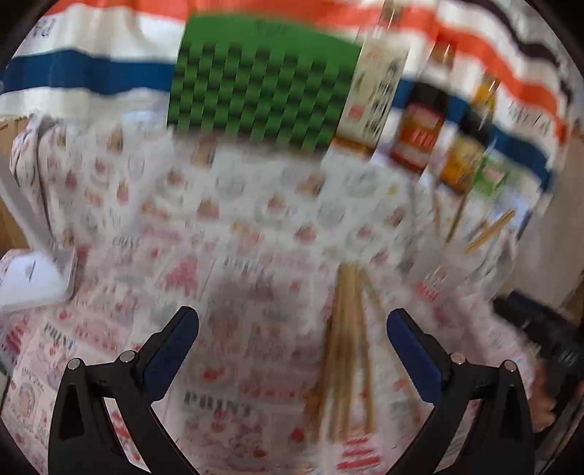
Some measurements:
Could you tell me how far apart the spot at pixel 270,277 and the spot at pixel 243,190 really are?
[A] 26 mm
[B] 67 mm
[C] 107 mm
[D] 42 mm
[C] 107 mm
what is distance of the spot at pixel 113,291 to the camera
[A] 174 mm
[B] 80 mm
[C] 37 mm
[A] 174 mm
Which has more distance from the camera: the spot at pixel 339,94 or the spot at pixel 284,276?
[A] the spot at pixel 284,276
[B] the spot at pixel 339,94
[A] the spot at pixel 284,276
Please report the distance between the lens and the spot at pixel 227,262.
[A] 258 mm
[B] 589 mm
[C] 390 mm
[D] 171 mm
[A] 258 mm
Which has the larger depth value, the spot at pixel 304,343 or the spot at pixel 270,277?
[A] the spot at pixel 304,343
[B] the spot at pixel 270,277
[B] the spot at pixel 270,277
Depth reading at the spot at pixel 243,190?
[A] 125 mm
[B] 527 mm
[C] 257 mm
[C] 257 mm
